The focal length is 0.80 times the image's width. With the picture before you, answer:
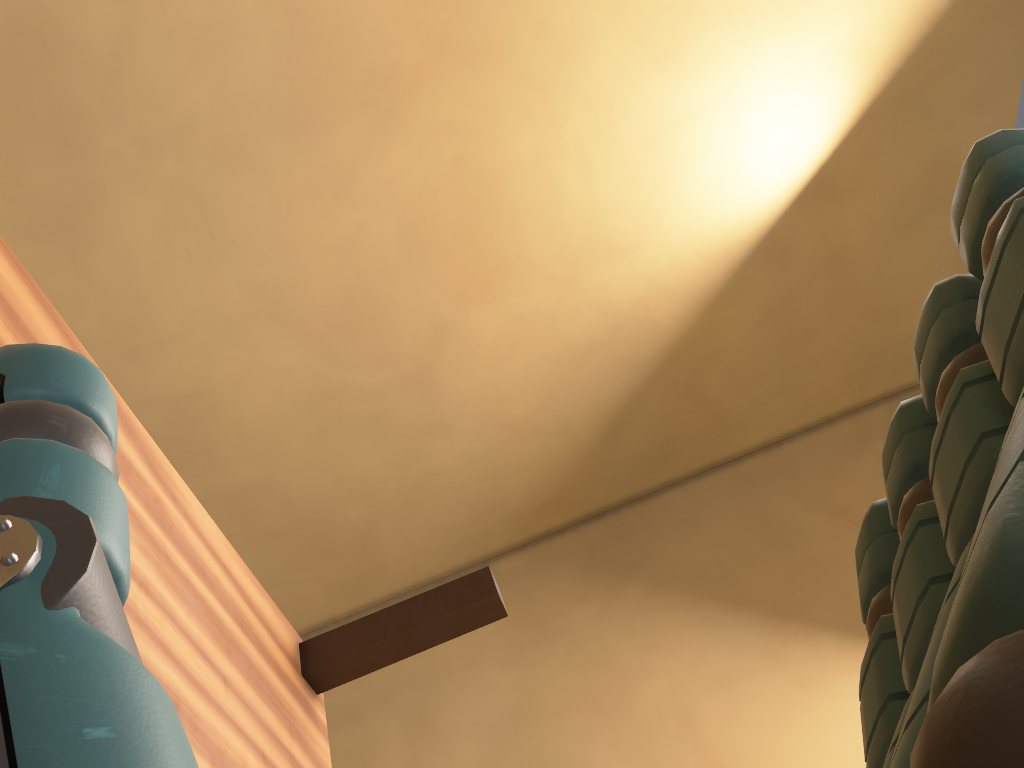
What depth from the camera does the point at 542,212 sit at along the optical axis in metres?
2.125

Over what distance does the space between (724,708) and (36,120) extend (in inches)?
85.10

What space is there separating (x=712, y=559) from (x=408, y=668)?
100.9 cm

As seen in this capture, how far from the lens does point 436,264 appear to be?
2.125m

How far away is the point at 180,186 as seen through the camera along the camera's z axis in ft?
6.029

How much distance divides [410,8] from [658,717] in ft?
6.185

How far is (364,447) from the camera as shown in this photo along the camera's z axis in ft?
7.872

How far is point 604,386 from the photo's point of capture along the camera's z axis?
2.522 meters

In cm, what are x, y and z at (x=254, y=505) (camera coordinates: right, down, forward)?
(-75.0, 35.4, 240.9)

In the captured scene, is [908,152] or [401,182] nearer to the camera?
[401,182]

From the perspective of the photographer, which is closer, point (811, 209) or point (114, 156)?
point (114, 156)

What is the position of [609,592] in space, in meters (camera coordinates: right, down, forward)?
(0.306, 0.655, 2.599)

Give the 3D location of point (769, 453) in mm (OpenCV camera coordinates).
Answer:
(890, 240, 2858)

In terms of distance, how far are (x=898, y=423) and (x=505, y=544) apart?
2.684 meters

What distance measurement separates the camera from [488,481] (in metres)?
2.614

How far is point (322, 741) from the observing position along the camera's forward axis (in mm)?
1108

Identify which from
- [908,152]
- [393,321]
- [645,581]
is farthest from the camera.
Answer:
[645,581]

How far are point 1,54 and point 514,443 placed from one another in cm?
160.4

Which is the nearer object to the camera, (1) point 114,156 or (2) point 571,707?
(1) point 114,156

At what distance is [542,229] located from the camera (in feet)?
7.063

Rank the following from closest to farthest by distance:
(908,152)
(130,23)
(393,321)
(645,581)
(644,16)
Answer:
1. (130,23)
2. (644,16)
3. (393,321)
4. (908,152)
5. (645,581)

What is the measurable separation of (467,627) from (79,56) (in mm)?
1358

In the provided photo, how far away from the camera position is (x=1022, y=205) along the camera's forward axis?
0.380 feet
